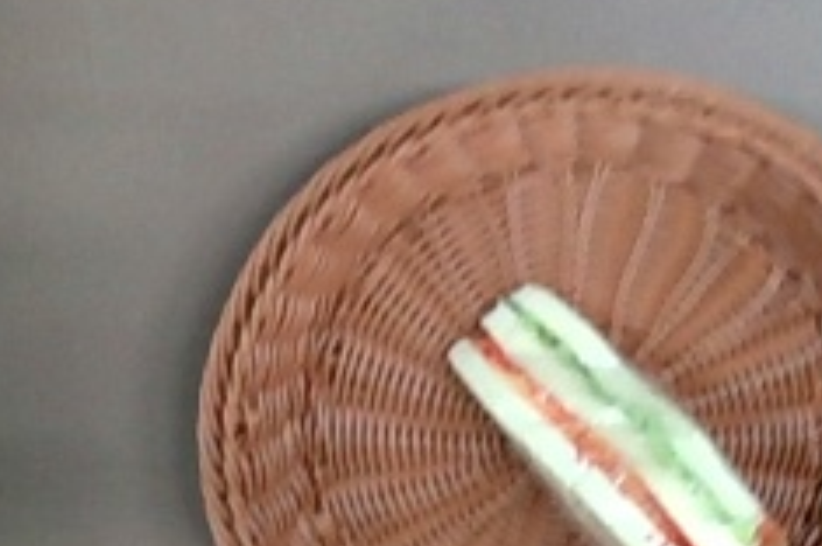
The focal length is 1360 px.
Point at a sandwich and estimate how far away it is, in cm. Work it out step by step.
Pixel: (638, 474)
Edge pixels: (561, 499), (676, 403)
Size in the image = √((676 − 561)² + (499 − 403)²) = 150 px
True size ≈ 5.5 cm
Distance from the camera = focal length × true size ÷ size in the image = 1360 × 5.5 ÷ 150 = 49.9 cm
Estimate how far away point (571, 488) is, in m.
0.502
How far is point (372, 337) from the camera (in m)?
0.566
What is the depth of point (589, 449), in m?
0.503
